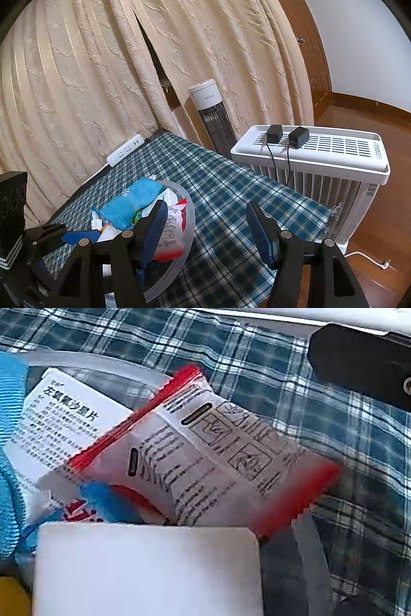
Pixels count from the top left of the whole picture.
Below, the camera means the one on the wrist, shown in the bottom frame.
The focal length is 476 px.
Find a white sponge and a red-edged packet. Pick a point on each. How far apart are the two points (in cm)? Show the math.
White sponge: at (147, 612), depth ~ 11.2 cm
Red-edged packet: at (208, 458), depth ~ 15.9 cm
Gap across the image ~ 4.3 cm
Depth gap = 15.9 - 11.2 = 4.7 cm
Distance = sqrt(gap across the image**2 + depth gap**2) = sqrt(4.3**2 + 4.7**2) = 6.4 cm
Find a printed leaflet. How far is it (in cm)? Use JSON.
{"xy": [61, 421], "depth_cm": 19.5}
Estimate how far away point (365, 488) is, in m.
0.221
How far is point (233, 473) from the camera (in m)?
0.157
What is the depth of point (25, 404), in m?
0.200
